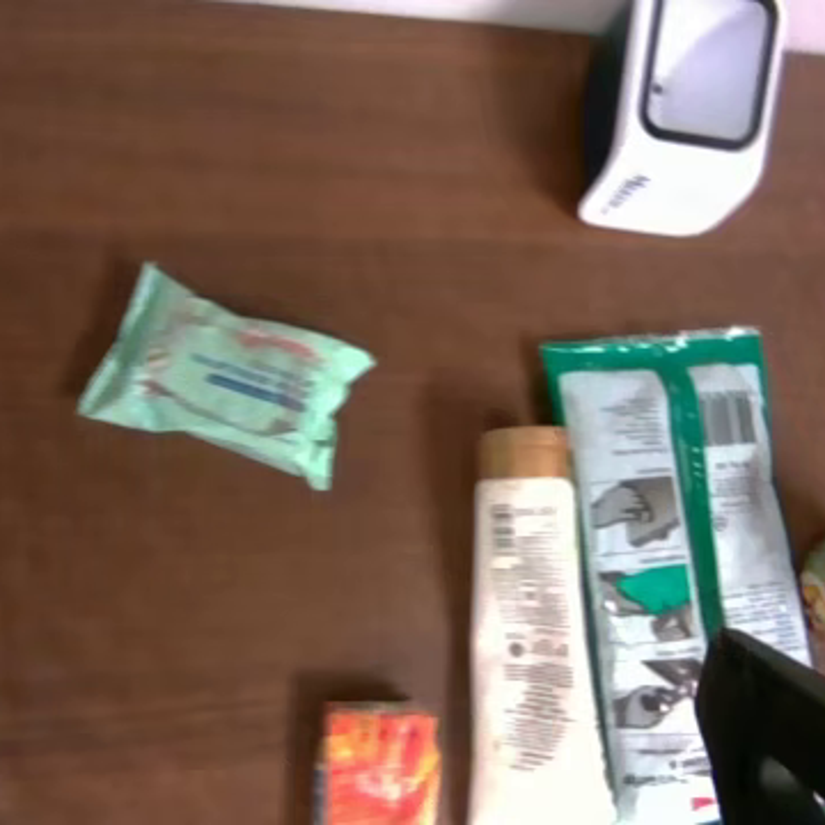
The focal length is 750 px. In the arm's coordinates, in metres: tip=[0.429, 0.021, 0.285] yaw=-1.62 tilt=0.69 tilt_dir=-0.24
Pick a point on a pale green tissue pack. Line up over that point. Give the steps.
Pale green tissue pack: pixel (232, 379)
Going straight down, the gripper lands at: (242, 603)
Offset right in the picture ≈ -0.010 m
Offset up in the picture ≈ 0.107 m
Picture right, in the arm's axes = (cos(yaw), sin(yaw)) = (cos(-1.62), sin(-1.62)) = (-0.049, -0.999)
Picture up, in the arm's axes = (-sin(yaw), cos(yaw)) = (0.999, -0.049)
Move = offset right × picture right + offset up × picture up = -0.010 × (-0.049, -0.999) + 0.107 × (0.999, -0.049) = (0.107, 0.005) m
Target = tip + move = (0.429, 0.021) + (0.107, 0.005) = (0.536, 0.026) m
Length of the move = √(0.107² + 0.005²) = 0.107 m
Already lined up (within 0.02 m)? 0.107 ≥ 0.02, so no
